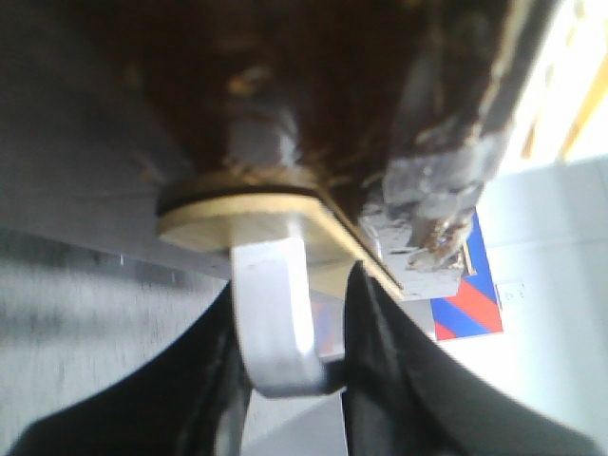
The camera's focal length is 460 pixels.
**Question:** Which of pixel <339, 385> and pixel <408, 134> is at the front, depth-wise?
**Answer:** When pixel <339, 385> and pixel <408, 134> are compared by distance to the camera, the closer is pixel <408, 134>.

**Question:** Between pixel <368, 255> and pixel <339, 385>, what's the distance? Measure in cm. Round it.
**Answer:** Taking depth into account, pixel <368, 255> and pixel <339, 385> are 4 centimeters apart.

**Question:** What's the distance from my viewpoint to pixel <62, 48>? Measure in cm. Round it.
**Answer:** Looking through the camera, pixel <62, 48> is about 5 centimeters away.

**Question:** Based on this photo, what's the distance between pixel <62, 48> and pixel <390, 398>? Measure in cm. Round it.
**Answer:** The real-world distance between pixel <62, 48> and pixel <390, 398> is approximately 7 centimeters.

